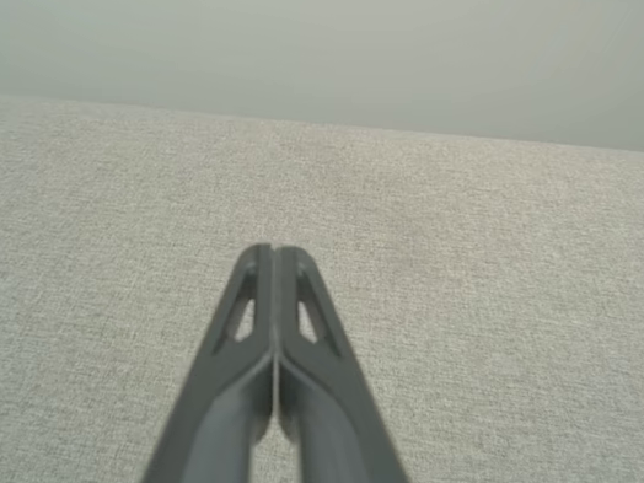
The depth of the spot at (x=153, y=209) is 34.5 cm.
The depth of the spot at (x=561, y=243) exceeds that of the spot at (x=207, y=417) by 28.8 cm.
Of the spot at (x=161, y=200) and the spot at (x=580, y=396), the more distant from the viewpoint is the spot at (x=161, y=200).
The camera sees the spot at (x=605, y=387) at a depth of 28.0 cm.
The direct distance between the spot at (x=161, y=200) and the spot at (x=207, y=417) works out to 29.6 cm.
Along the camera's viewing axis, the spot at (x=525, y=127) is 66.1 cm out.
